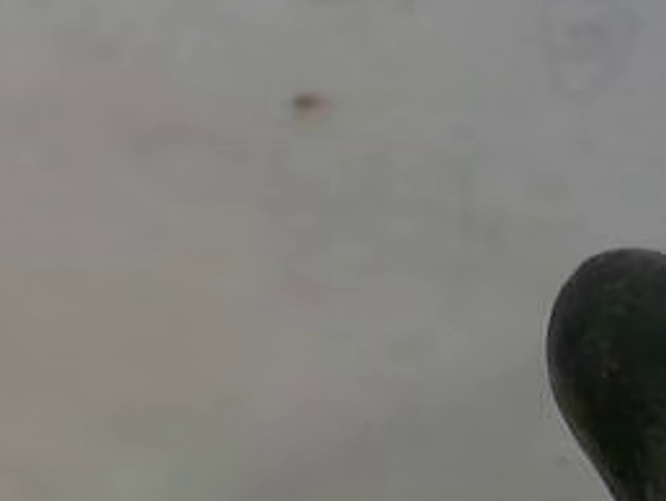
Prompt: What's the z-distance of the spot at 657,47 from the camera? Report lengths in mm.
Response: Estimated at 330 mm.

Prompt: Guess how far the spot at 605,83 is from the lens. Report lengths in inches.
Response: The camera is 13.5 in from the spot at 605,83.

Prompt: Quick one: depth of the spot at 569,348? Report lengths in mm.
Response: The camera is 106 mm from the spot at 569,348.

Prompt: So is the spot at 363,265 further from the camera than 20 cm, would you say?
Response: Yes.

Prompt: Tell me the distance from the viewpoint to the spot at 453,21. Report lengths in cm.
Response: The camera is 34.8 cm from the spot at 453,21.

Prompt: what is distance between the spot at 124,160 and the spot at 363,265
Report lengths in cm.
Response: Somewhere around 11.1 cm.

